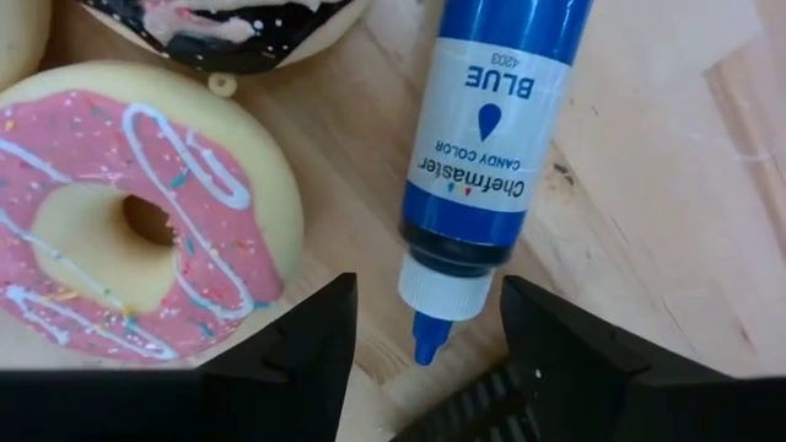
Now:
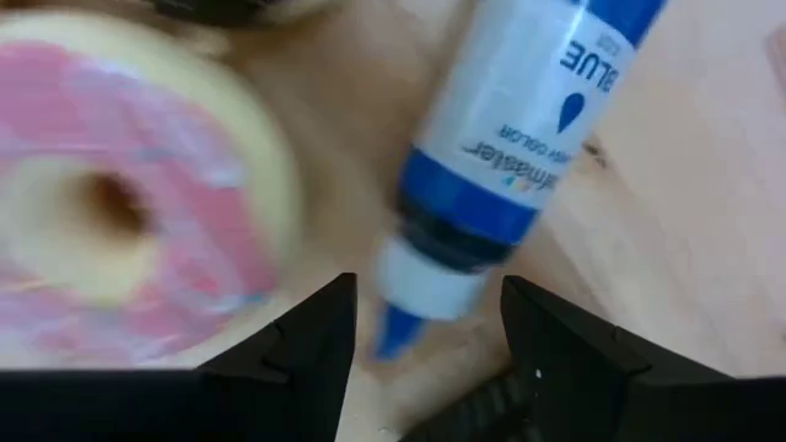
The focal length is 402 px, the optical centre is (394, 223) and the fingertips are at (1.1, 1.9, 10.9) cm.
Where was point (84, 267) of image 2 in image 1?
[111, 279]
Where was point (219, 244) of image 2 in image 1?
[229, 257]
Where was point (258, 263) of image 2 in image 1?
[265, 272]
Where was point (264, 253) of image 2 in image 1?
[270, 264]
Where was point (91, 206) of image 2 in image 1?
[116, 225]
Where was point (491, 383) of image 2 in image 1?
[479, 382]
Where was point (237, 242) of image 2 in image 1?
[246, 254]
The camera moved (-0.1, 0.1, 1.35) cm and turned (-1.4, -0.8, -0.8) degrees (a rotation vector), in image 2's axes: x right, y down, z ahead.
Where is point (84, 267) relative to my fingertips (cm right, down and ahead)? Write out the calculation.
Match in image 1: (111, 279)
Lens distortion: small
Corrected for the turn = (111, 279) rotated by (1.4, 0.8, 0.8) degrees = (119, 265)
Parallax in x = 119 - 84 = 35 px
Pixels from centre = 119 - 394 = -275 px
Depth = (focal length × move right - pixels from centre × move ahead) / parallax = (402 × (-0.1) - (-275) × 1.35) / 35 = (-40.2 - (-371.25)) / 35 = 331.05 / 35 = 9.5 cm
Right of the camera = (x - centre x) × depth / focal length = (84 - 394) × 9.5 / 402 = -7.3 cm
Down from the camera = (y - centre y) × depth / focal length = (267 - 223) × 9.5 / 402 = 1.0 cm
Offset = (right, down, depth) - fingertips = (-7.3, 1.0, 9.5) - (1.1, 1.9, 10.9) = (-8.4, -0.9, -1.4) cm
Between the fingers? no
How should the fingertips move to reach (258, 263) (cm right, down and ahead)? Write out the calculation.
Match in image 1: (265, 272)
Lens distortion: small
Corrected for the turn = (265, 272) rotated by (1.4, 0.8, 0.8) degrees = (271, 260)
Parallax in x = 271 - 258 = 13 px
Pixels from centre = 271 - 394 = -123 px
Depth = (focal length × move right - pixels from centre × move ahead) / parallax = (402 × (-0.1) - (-123) × 1.35) / 13 = (-40.2 - (-166.05)) / 13 = 125.85 / 13 = 9.7 cm
Right of the camera = (x - centre x) × depth / focal length = (258 - 394) × 9.7 / 402 = -3.3 cm
Down from the camera = (y - centre y) × depth / focal length = (263 - 223) × 9.7 / 402 = 1.0 cm
Offset = (right, down, depth) - fingertips = (-3.3, 1.0, 9.7) - (1.1, 1.9, 10.9) = (-4.4, -0.9, -1.2) cm
Between the fingers? maybe
